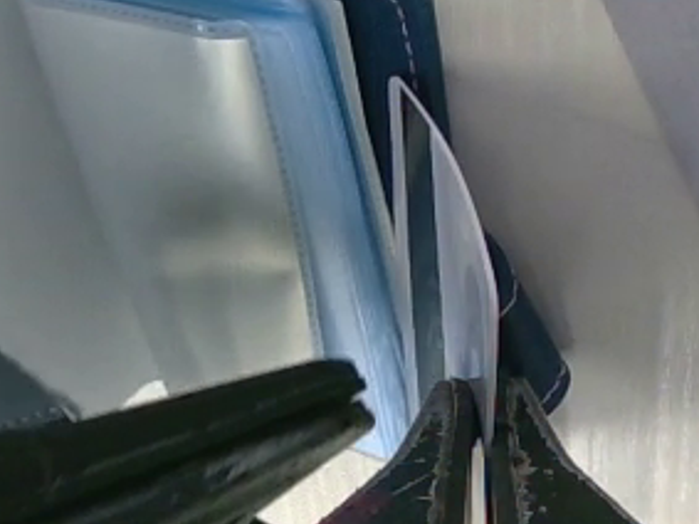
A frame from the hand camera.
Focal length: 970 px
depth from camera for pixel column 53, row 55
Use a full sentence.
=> In camera coordinates, pixel column 53, row 55 has a depth of 17.0 centimetres.
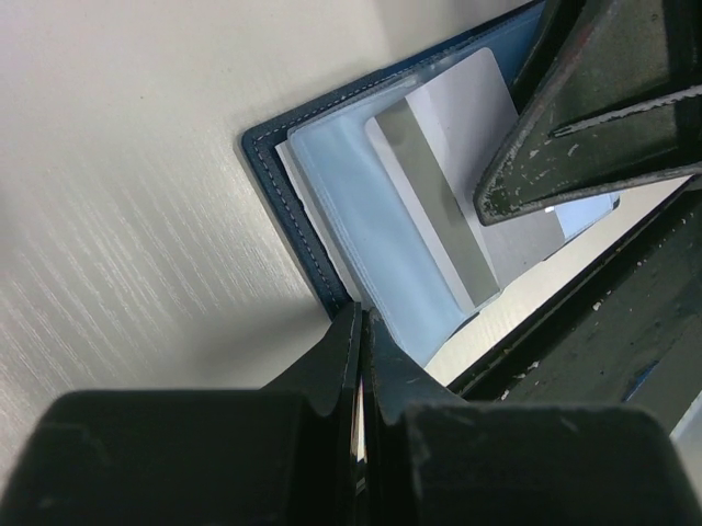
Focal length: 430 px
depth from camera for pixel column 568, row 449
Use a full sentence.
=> In camera coordinates, pixel column 568, row 449 has a depth of 3.1 centimetres.
